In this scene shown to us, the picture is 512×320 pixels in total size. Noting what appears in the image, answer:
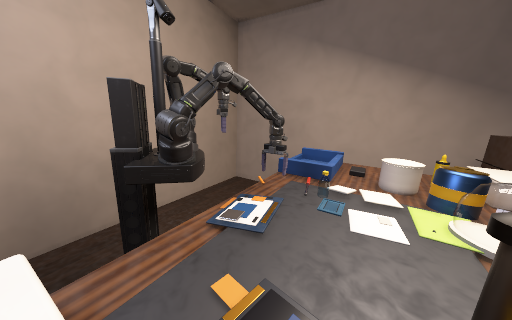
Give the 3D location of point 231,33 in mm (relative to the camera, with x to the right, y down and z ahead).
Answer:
(-384, -1981, 2960)

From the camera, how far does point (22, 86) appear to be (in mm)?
1296

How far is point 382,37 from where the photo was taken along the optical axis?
2.164 m

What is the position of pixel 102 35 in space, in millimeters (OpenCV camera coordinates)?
(-1316, -1067, 1620)

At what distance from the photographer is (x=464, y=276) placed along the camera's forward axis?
1.581 feet

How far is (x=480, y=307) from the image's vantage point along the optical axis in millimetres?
206

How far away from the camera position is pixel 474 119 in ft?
6.251

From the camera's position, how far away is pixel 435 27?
1935 millimetres

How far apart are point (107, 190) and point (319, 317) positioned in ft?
6.991

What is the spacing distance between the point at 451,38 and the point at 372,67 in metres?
0.682

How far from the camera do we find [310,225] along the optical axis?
685mm

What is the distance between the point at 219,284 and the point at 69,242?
2001mm

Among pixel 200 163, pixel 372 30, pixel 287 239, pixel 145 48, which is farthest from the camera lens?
pixel 372 30

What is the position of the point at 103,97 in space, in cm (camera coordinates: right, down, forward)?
(-136.3, -55.9, 169.0)

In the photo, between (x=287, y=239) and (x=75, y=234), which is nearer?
(x=287, y=239)

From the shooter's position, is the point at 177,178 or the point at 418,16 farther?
the point at 418,16

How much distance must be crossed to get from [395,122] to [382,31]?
3.431ft

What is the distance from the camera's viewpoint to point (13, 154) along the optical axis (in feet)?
4.284

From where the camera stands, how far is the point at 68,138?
153.3 centimetres

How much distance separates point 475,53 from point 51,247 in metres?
4.181

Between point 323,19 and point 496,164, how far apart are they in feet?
7.618

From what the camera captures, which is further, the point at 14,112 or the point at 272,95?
the point at 272,95

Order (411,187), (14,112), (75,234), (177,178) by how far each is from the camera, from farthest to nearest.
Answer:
(75,234) > (14,112) > (411,187) > (177,178)
